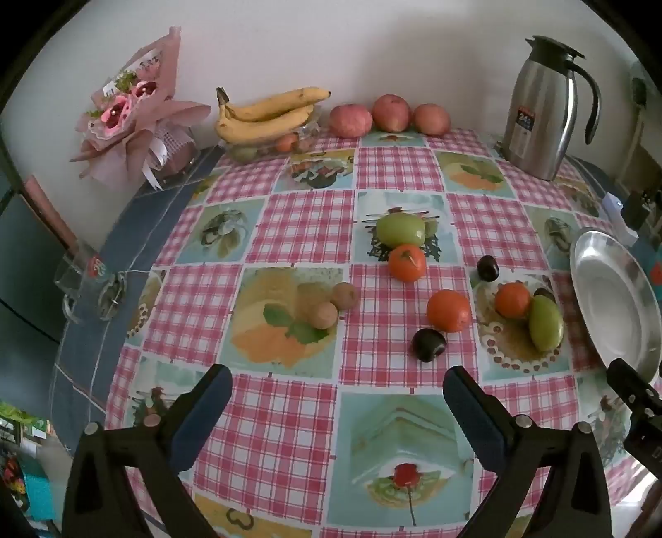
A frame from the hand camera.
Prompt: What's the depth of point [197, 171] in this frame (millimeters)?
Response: 445 mm

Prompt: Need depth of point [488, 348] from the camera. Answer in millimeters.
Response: 199 mm

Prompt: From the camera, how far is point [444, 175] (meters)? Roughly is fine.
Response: 0.32 m

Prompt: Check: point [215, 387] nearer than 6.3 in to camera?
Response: yes

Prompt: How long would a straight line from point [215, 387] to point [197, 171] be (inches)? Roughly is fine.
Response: 21 in

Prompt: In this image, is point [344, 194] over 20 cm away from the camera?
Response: yes

